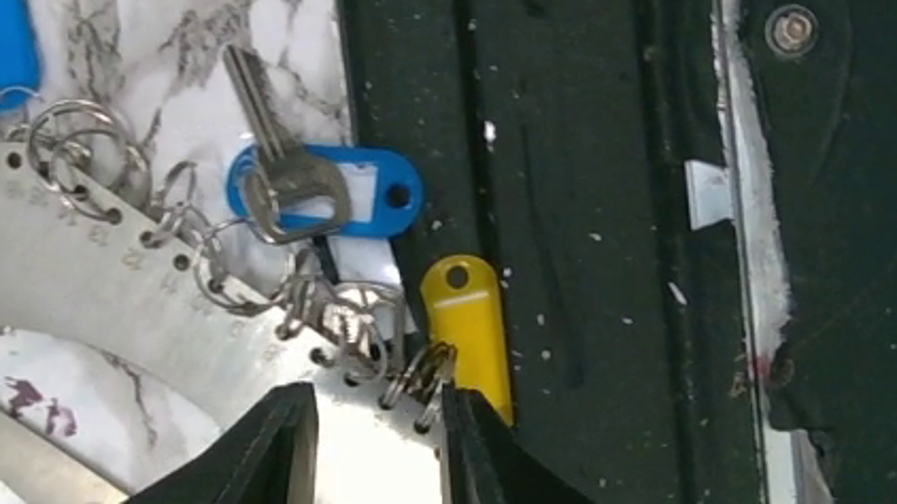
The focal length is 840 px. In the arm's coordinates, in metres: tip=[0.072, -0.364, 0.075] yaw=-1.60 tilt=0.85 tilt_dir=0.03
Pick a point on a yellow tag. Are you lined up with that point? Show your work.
Yellow tag: at (462, 292)
Where the gripper would land if lowered vertically: (403, 371)
Offset right in the image ≈ 0.014 m
Offset up in the image ≈ 0.020 m
Image right, in the arm's axes = (cos(yaw), sin(yaw)) = (cos(-1.60), sin(-1.60)) = (-0.029, -1.000)
Image up, in the arm's axes = (-sin(yaw), cos(yaw)) = (1.000, -0.029)
Move = offset right × image right + offset up × image up = 0.014 × (-0.029, -1.000) + 0.020 × (1.000, -0.029) = (0.020, -0.015) m
New position = tip + move = (0.072, -0.364) + (0.020, -0.015) = (0.092, -0.379) m
Length of the move = √(0.020² + (-0.015)²) = 0.025 m
Lined up (within 0.02 m)? 0.025 ≥ 0.02, so no
